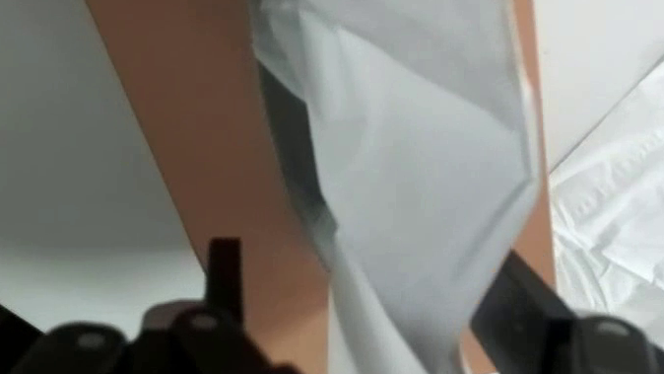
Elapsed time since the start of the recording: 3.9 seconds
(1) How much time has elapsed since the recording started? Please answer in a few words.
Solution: 3.9 seconds
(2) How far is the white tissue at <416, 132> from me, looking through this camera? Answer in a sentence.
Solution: Relative to the camera, the white tissue at <416, 132> sits at a depth of 156 mm.
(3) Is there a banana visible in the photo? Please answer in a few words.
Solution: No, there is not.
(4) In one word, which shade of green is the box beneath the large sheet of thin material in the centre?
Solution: Brown
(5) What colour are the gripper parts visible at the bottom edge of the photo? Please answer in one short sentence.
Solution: The gripper parts are black.
